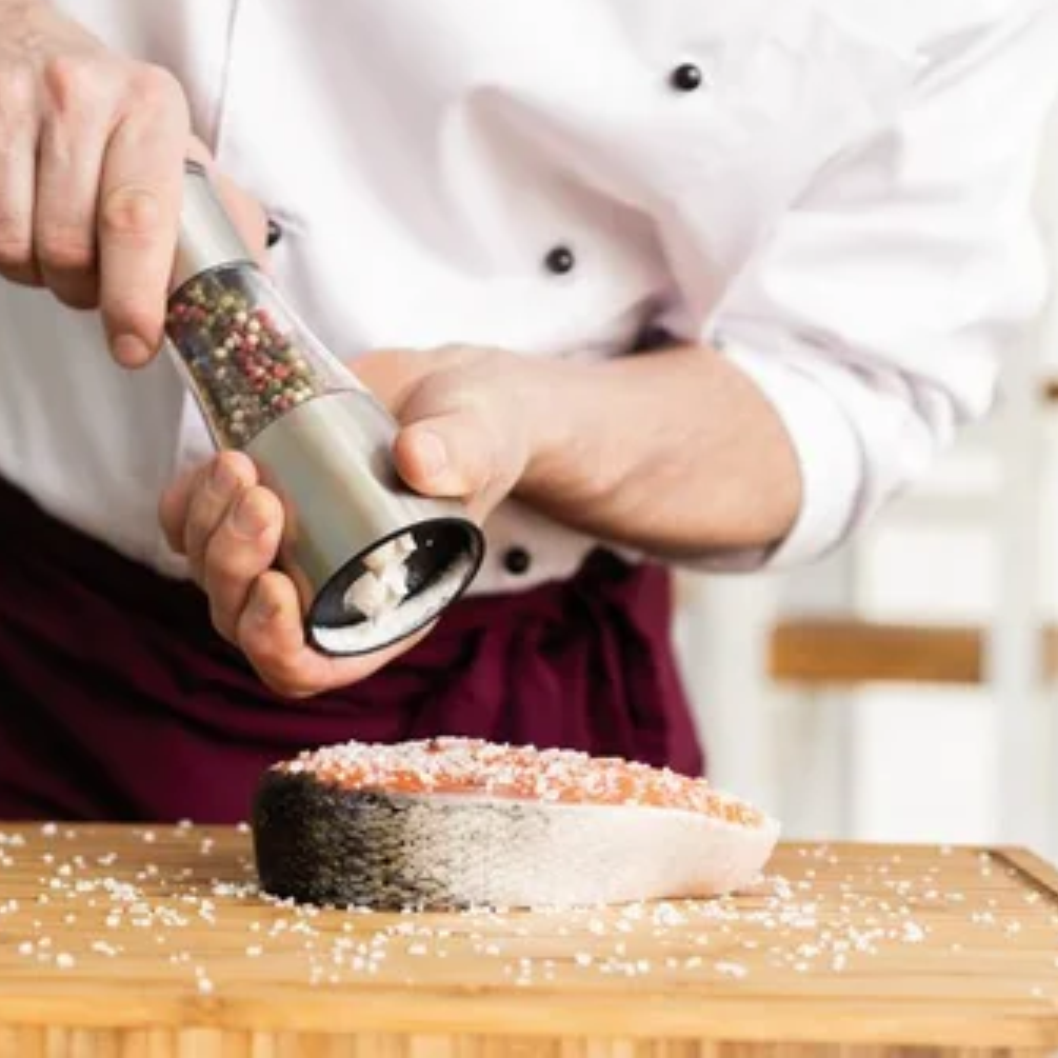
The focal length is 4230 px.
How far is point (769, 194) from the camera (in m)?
1.671
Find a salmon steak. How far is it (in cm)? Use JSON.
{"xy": [494, 829], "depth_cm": 139.8}
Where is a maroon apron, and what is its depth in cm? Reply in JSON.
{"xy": [108, 645], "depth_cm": 164.9}
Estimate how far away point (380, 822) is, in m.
1.397
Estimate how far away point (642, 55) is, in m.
1.643
